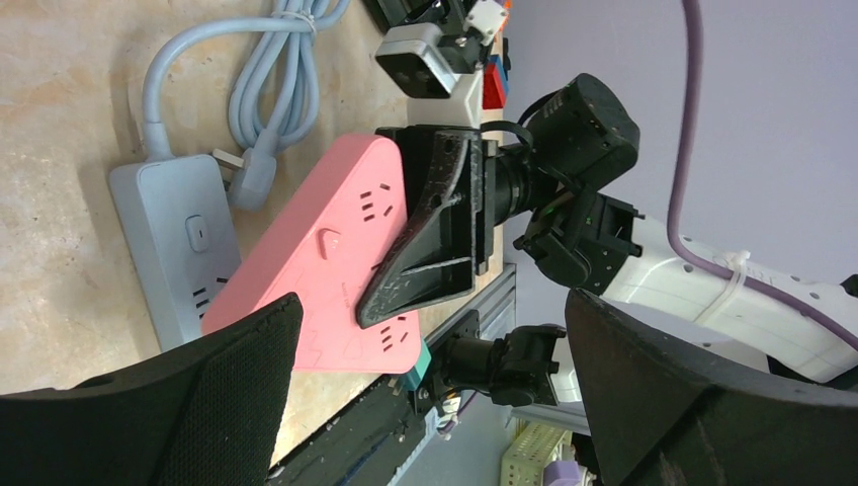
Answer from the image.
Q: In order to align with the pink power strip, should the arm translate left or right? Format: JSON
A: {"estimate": "left"}
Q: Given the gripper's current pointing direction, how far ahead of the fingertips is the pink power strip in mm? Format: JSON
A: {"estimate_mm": 52}
